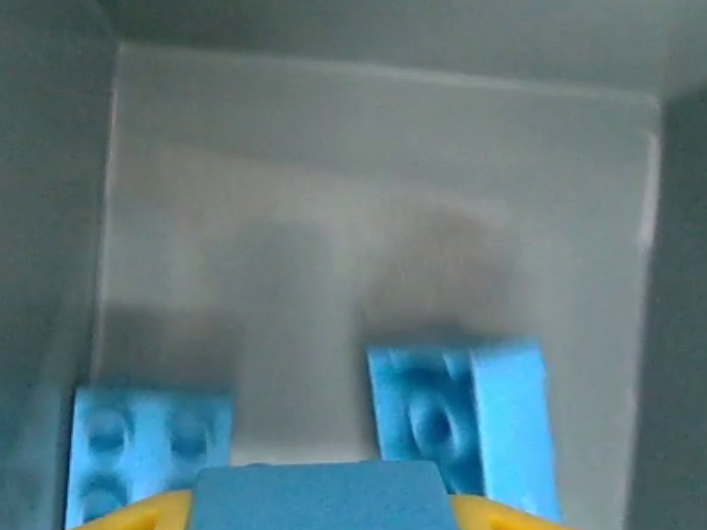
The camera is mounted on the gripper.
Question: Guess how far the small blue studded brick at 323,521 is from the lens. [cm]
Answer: Roughly 7.3 centimeters from the viewpoint.

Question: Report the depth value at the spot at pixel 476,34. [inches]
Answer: Looks like 5.4 inches.

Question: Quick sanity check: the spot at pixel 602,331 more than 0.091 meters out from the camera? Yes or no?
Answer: yes

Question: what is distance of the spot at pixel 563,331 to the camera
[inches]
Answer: Maybe 6.6 inches.

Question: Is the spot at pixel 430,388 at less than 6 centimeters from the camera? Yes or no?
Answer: no

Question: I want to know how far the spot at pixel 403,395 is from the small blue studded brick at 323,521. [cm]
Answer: They're about 7.6 centimeters apart.

